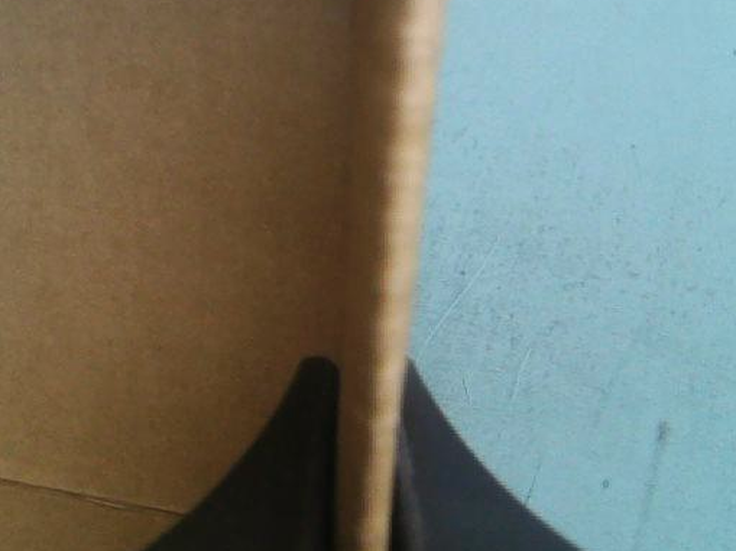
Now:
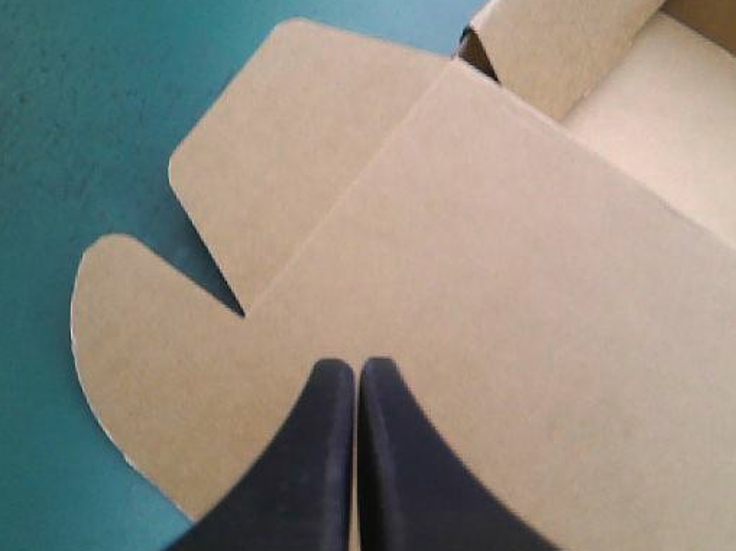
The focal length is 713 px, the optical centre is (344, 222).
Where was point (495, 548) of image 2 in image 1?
on the gripper
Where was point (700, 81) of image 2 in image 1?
out of view
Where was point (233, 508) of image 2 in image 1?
on the gripper
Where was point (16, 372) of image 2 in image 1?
out of view
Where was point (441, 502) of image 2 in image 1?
on the gripper
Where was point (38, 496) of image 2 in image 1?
out of view
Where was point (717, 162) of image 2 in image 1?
out of view
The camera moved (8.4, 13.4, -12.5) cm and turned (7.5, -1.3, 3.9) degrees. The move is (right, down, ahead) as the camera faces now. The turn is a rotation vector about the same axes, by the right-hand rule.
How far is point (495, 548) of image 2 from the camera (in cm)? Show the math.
Same point in image 1: it moves with the camera, so can't triangulate
Depth ≈ 6.8 cm
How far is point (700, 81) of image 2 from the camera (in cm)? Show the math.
Same point in image 1: out of view, so can't triangulate
Depth ≈ 49.3 cm
